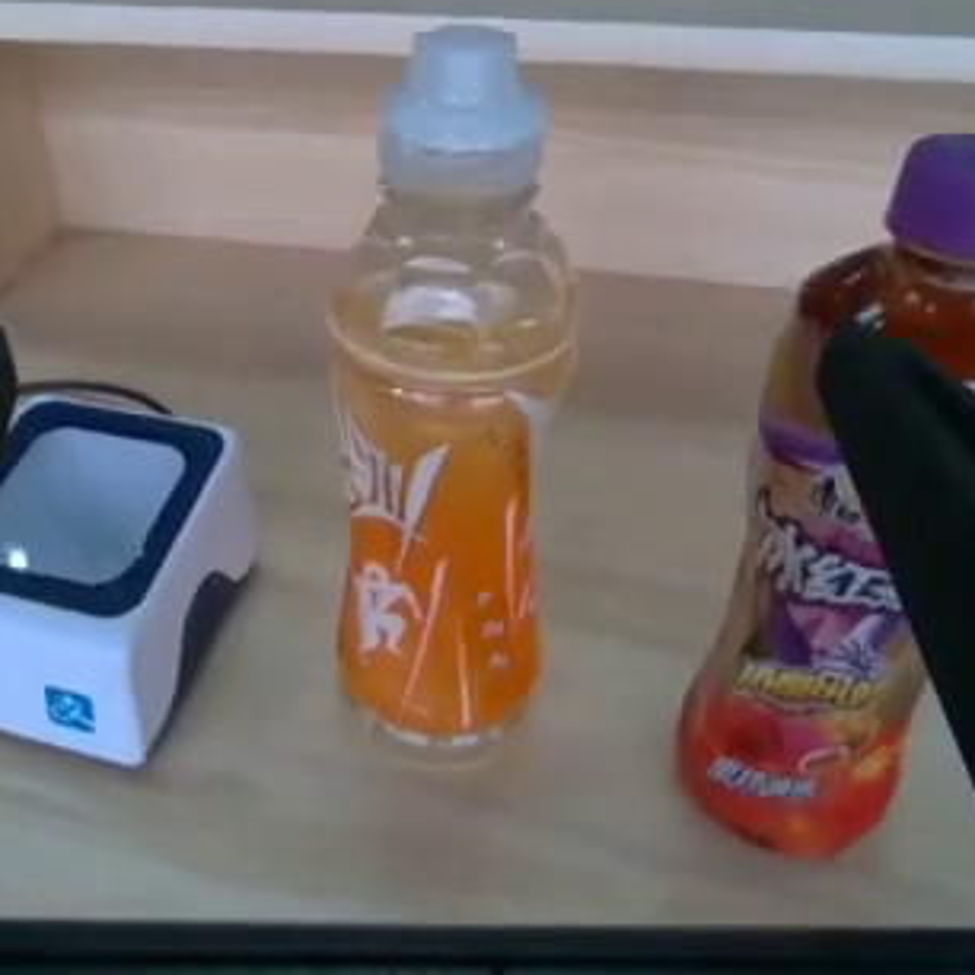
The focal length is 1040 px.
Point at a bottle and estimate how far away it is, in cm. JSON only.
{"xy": [454, 304], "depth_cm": 25.0}
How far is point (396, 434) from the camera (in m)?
0.27
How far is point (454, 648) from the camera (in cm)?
30.6
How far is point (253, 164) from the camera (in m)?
0.54
